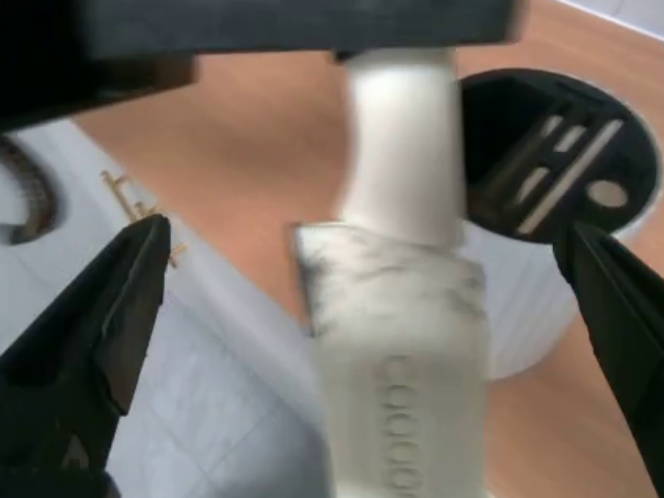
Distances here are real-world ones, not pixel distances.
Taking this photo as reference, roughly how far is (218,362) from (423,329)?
128.5cm

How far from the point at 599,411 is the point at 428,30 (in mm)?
410

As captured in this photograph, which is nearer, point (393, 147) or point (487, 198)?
point (393, 147)

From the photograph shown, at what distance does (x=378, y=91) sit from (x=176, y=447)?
1286mm

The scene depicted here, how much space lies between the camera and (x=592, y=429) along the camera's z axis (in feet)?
1.337

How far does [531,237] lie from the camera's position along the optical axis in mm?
279

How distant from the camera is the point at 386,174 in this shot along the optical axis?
12.9 cm

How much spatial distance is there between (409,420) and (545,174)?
21.8 centimetres

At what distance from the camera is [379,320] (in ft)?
0.447

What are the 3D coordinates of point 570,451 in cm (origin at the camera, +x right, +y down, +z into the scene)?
(18.6, 15.8, 39.9)

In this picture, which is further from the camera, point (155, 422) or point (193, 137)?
point (155, 422)

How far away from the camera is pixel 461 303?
13.8cm

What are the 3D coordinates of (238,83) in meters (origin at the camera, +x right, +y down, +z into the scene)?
(-0.128, -0.226, 0.693)

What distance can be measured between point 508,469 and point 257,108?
498 millimetres

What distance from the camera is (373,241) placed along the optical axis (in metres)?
0.136

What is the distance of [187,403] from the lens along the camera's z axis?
4.239ft

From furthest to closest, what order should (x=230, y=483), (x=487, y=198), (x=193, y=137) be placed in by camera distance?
(x=230, y=483)
(x=193, y=137)
(x=487, y=198)

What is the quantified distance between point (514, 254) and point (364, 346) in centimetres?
16.4

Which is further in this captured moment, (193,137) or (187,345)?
(187,345)

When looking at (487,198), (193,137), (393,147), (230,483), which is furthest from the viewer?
(230,483)

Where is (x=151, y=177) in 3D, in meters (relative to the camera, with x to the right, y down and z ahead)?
(-0.215, -0.085, 0.601)

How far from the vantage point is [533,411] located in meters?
0.418

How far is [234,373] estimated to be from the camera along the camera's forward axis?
4.355ft
